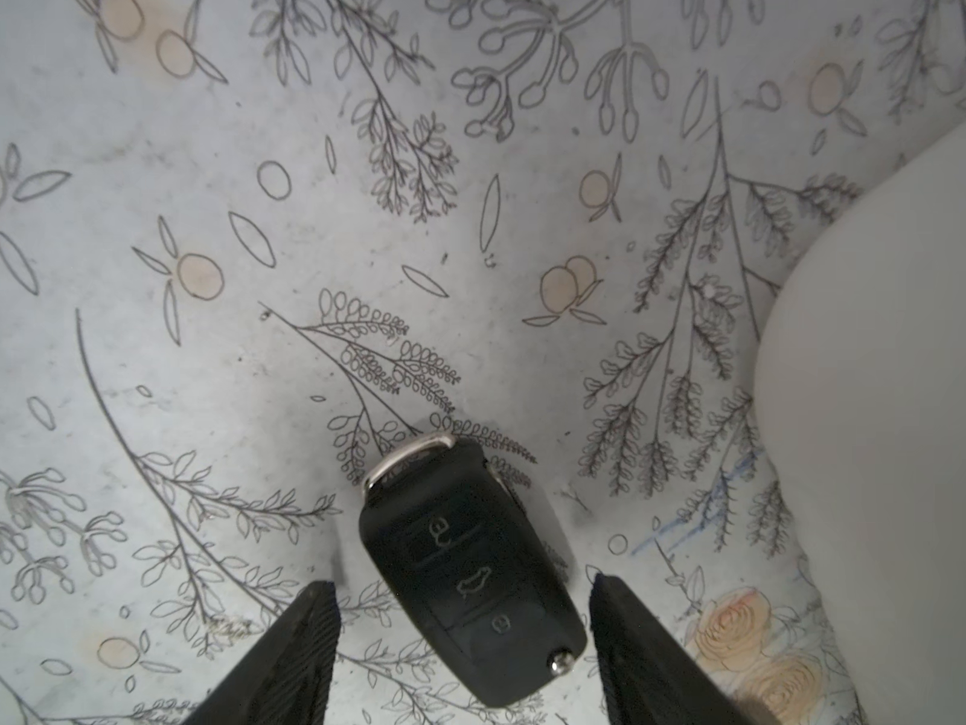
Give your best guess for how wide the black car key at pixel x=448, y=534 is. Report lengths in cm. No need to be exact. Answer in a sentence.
Width-wise, the black car key at pixel x=448, y=534 comes in at 3 cm.
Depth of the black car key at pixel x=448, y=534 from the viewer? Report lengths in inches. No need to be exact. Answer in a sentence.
The distance between the lens and the black car key at pixel x=448, y=534 is 3 in.
